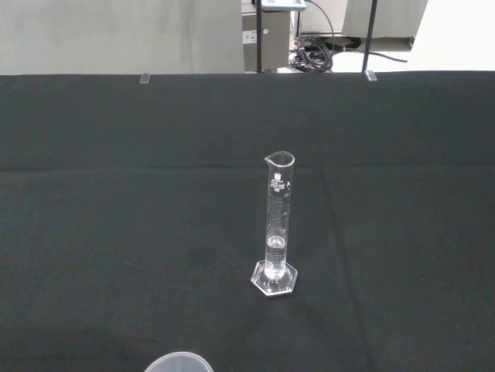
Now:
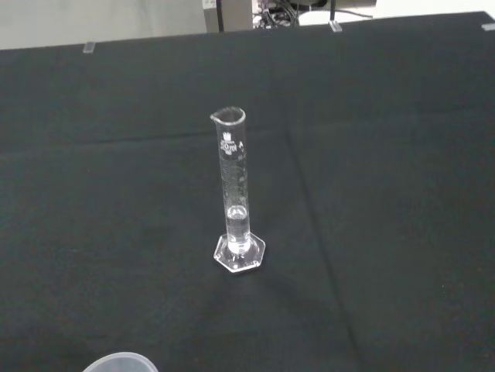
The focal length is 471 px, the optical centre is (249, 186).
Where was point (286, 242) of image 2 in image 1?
[316, 272]
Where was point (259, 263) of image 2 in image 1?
[291, 290]
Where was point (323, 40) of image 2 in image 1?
[359, 89]
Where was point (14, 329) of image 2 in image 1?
[74, 328]
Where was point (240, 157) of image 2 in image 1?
[286, 195]
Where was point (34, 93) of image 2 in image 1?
[95, 117]
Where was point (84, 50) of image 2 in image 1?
[140, 81]
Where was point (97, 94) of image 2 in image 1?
[151, 123]
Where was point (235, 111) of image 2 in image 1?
[286, 155]
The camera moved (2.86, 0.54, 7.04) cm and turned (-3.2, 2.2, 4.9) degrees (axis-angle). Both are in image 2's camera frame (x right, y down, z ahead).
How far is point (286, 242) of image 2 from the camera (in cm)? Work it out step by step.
In image 1: (316, 272)
Lens distortion: small
With the camera's turn undone = (316, 272) rotated by (3.2, -2.2, -4.9) degrees = (303, 240)
Shift in x = 303 - 286 = 17 px
Pixels from centre = 303 - 249 = 54 px
Depth = (focal length · move right - pixels from centre · move ahead) / shift = (471 · 2.86 - 54 · 7.04) / 17 = (1347.06 - 380.16) / 17 = 966.9 / 17 = 56.9 cm
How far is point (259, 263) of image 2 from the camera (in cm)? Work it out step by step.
In image 1: (291, 290)
Lens distortion: small
With the camera's turn undone = (291, 290) rotated by (3.2, -2.2, -4.9) degrees = (280, 259)
Shift in x = 280 - 259 = 21 px
Pixels from centre = 280 - 249 = 31 px
Depth = (focal length · move right - pixels from centre · move ahead) / shift = (471 · 2.86 - 31 · 7.04) / 21 = (1347.06 - 218.24) / 21 = 1128.82 / 21 = 53.8 cm
